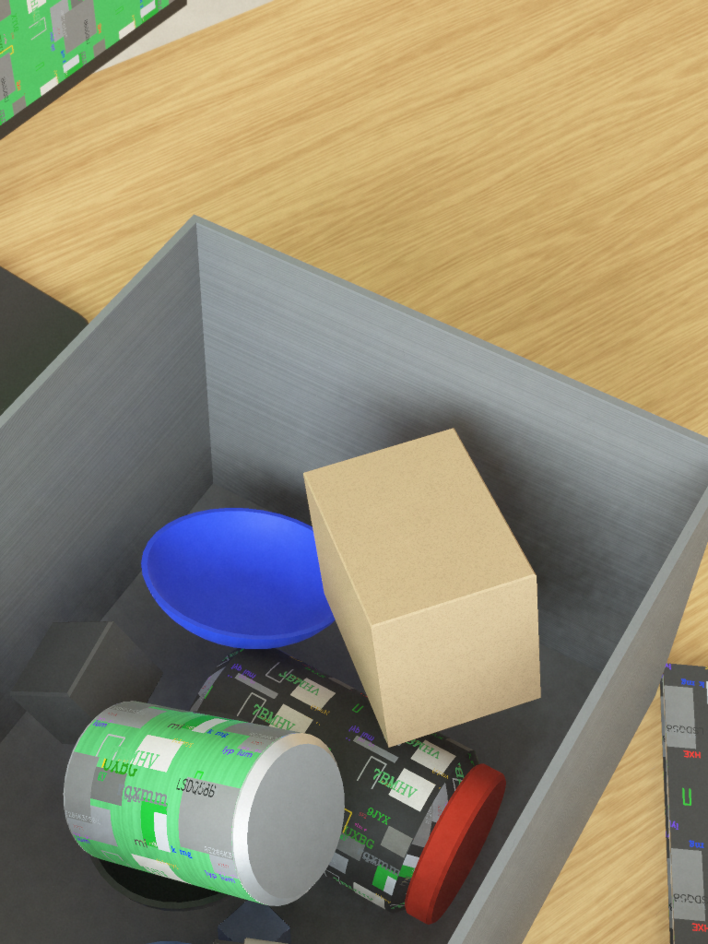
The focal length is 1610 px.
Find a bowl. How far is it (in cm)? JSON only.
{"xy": [239, 577], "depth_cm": 87.1}
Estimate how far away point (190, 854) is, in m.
0.68
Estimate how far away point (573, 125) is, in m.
1.22
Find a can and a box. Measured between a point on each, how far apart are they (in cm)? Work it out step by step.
Can: at (206, 800), depth ≈ 67.6 cm
Box: at (426, 585), depth ≈ 70.9 cm
Gap in the image plane ≈ 12.8 cm
Depth gap = 70.9 − 67.6 = 3.3 cm
Total distance = √(gap in the image plane² + depth gap²) = √(12.8² + 3.3²) = 13.2 cm
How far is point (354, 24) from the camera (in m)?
1.29
